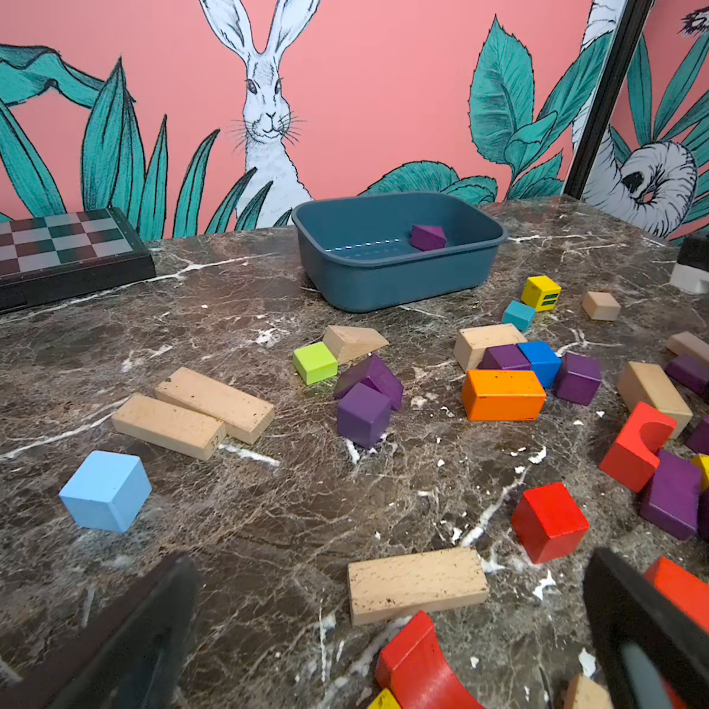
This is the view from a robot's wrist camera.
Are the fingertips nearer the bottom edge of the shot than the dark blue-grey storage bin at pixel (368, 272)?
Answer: yes
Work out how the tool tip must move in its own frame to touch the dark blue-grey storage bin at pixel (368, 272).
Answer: left by 2.0 cm, then down by 3.2 cm, then forward by 32.5 cm
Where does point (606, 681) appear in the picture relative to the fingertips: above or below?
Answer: below
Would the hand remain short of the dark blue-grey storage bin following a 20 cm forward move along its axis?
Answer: yes
